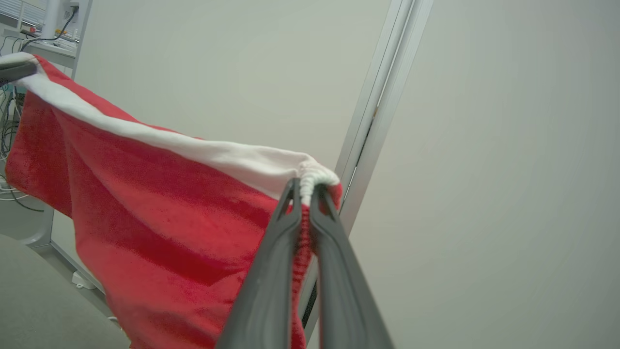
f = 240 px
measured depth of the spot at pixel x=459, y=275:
16 inches
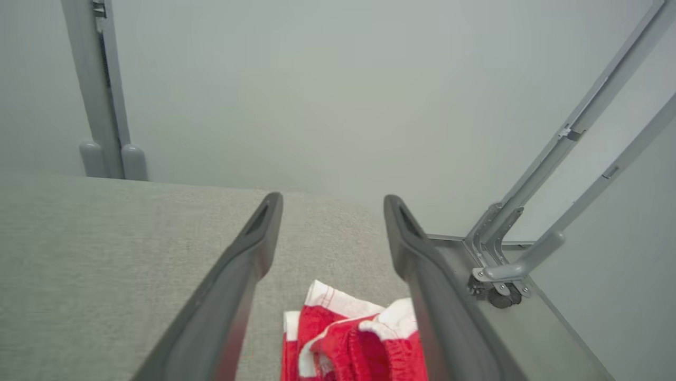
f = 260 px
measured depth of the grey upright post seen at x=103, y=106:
17 inches
